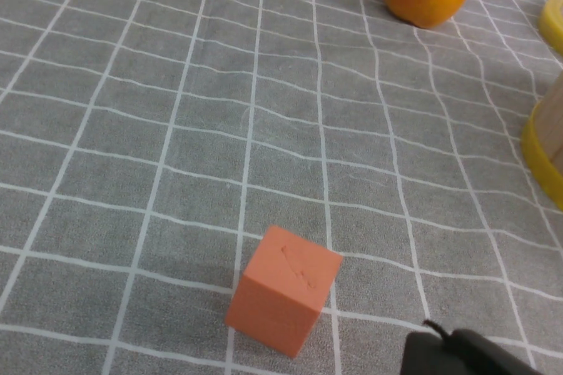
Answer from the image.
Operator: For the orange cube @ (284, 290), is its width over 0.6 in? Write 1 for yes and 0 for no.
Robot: 1
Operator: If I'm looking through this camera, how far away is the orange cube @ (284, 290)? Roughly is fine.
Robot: 22 cm.
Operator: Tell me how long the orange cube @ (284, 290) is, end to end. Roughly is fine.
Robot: 5 cm.
